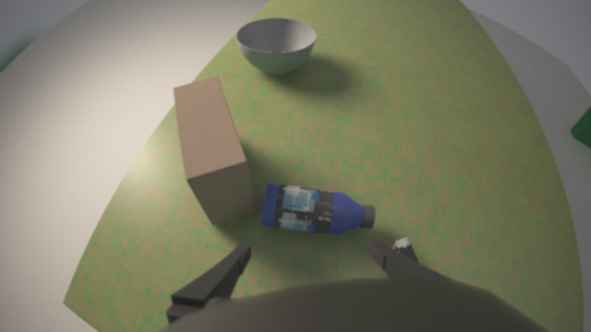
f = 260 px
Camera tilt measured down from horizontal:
56 deg
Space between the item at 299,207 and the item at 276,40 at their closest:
24.2 cm
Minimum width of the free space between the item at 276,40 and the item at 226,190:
13.5 cm
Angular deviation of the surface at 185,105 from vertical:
90 deg
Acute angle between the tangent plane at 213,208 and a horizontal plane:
90 deg
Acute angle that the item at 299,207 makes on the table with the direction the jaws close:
8 deg
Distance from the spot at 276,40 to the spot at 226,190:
42.2 cm
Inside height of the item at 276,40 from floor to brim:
7.7 cm
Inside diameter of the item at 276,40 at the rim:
15.9 cm
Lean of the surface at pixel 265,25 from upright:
11 deg
